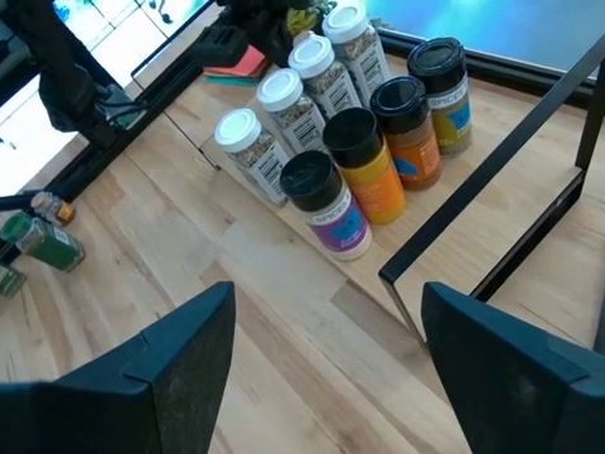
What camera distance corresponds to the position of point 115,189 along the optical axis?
691 mm

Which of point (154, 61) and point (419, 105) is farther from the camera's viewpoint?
point (154, 61)

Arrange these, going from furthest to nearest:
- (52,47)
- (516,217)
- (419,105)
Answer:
(52,47) > (516,217) > (419,105)

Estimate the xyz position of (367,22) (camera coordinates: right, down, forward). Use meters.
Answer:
(0.063, -0.199, 0.398)

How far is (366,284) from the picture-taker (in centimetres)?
37.1

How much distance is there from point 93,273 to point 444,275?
1.657 feet

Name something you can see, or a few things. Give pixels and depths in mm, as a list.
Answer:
- white-lidded jars (298, 81): 384 mm
- black-lidded jars (373, 145): 314 mm

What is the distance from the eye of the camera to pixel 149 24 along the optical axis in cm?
291.2

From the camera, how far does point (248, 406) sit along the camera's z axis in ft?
1.323

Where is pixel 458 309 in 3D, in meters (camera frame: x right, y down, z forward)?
(0.033, 0.017, 0.087)

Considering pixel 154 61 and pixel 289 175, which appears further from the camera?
pixel 154 61

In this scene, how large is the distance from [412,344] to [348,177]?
165 millimetres

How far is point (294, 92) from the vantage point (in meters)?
0.382

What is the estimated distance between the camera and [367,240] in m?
0.379

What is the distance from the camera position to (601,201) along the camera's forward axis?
369 millimetres

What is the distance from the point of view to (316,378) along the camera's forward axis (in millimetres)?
391

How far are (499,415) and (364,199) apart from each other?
0.954 ft

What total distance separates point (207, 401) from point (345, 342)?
1.088ft
